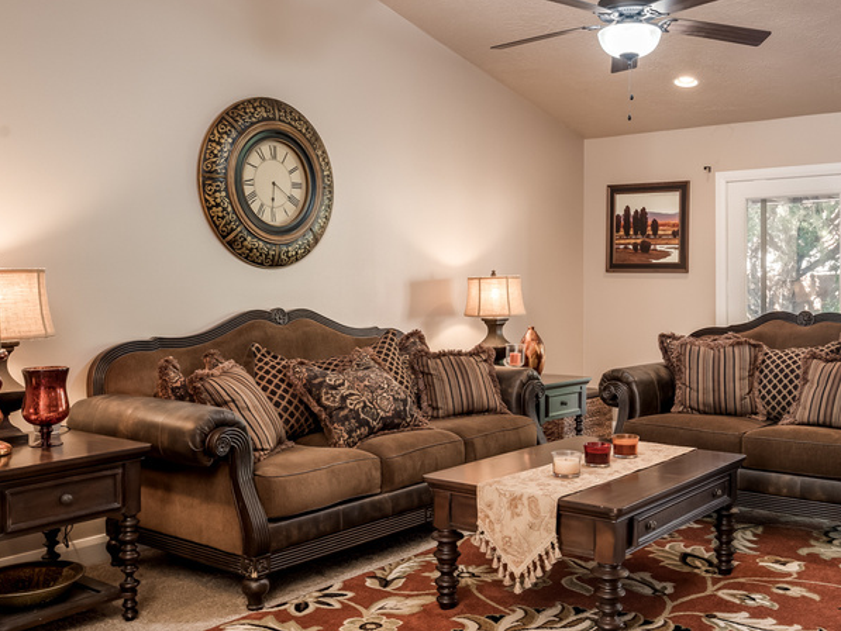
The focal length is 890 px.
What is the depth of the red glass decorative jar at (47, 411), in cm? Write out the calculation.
Endpoints: (45, 365), (45, 447)
True span ≈ 29.4 cm
Span in the image = 447 - 365 = 82 px
Distance = focal length * true span / span in the image = 890 * 29.4 / 82 = 319.1 cm
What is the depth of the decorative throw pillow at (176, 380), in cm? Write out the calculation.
Endpoints: (156, 370), (226, 359)
True span ≈ 29.7 cm
Span in the image = sqrt((226 - 156)^2 + (370 - 359)^2) = 71 px
Distance = focal length * true span / span in the image = 890 * 29.7 / 71 = 372.3 cm
